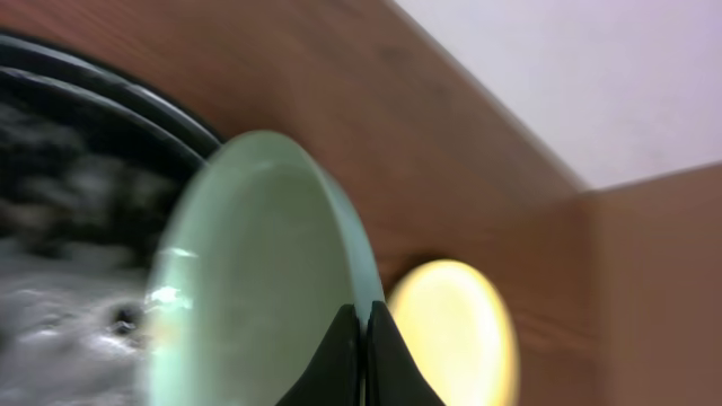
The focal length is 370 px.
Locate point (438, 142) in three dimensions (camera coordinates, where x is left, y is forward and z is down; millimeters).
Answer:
(-105, 476, -76)

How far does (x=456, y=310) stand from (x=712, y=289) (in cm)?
44.1

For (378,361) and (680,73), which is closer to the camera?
(378,361)

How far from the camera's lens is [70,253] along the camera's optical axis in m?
0.202

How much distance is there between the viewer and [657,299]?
1.919 feet

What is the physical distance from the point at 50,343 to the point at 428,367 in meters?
0.300

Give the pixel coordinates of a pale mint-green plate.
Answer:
(243, 271)

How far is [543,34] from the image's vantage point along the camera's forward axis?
0.466 metres

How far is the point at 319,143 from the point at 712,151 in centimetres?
65.3

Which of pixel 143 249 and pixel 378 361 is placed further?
pixel 143 249

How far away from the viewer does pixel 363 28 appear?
432mm

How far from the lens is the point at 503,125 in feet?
2.022

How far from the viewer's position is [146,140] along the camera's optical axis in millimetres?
240

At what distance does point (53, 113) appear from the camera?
0.696ft

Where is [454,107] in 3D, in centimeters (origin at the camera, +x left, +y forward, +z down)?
(-13.8, 52.4, -13.4)

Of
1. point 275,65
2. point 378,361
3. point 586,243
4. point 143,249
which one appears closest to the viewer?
point 378,361

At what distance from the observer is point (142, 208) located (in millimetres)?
231

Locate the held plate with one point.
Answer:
(265, 259)

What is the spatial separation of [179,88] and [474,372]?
1.312 ft
